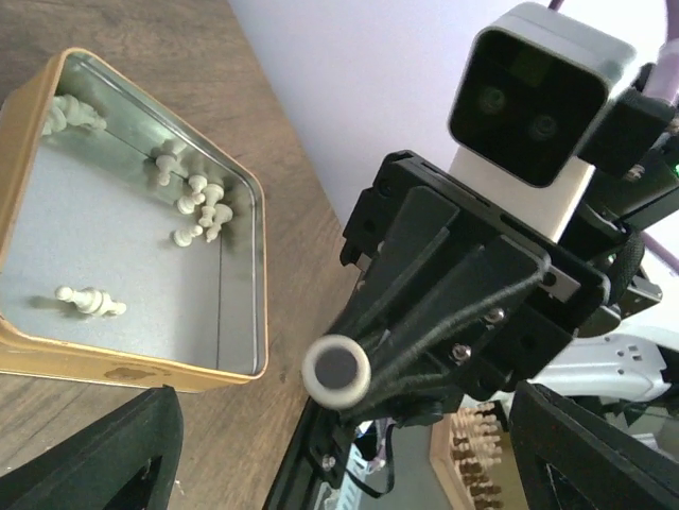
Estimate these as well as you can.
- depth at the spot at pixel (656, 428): 74.3 cm
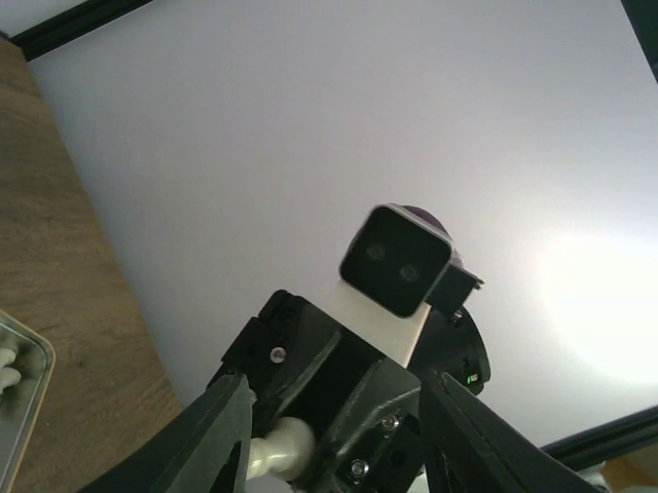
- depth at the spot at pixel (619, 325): 68.1 cm
